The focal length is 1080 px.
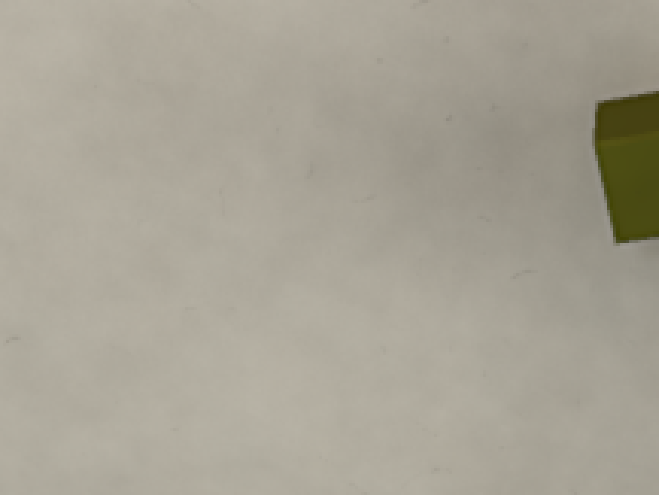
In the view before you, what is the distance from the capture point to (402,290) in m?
0.337

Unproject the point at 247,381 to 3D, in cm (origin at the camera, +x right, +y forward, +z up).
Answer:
(-2.7, 37.0, -4.4)

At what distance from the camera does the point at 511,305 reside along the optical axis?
330 mm

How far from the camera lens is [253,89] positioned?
316 mm

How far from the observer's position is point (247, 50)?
0.311 meters

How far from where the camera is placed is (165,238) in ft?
1.148

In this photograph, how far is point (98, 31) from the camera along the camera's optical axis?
320mm

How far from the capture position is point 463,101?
11.87 inches

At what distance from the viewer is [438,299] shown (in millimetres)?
336

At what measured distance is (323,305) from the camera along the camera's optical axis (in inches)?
13.68
